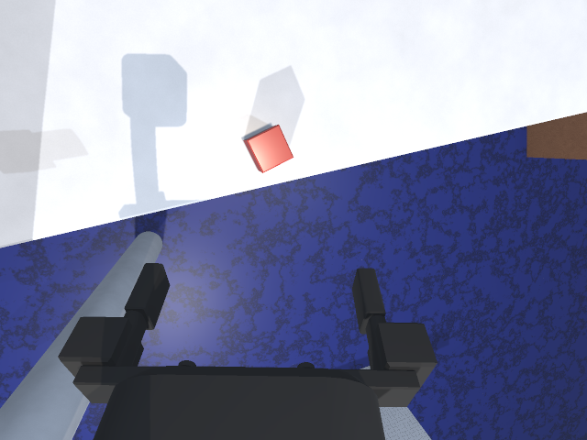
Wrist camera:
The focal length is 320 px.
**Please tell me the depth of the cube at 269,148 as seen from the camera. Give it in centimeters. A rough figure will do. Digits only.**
26

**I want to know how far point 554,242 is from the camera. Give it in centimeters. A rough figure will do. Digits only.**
158

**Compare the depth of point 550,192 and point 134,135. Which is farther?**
point 550,192

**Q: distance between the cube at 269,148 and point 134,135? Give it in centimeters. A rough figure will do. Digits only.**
11

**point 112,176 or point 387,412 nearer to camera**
point 112,176

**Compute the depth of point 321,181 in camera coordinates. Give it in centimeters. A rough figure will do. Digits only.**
122

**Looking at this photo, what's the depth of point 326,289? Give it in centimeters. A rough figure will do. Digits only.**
133

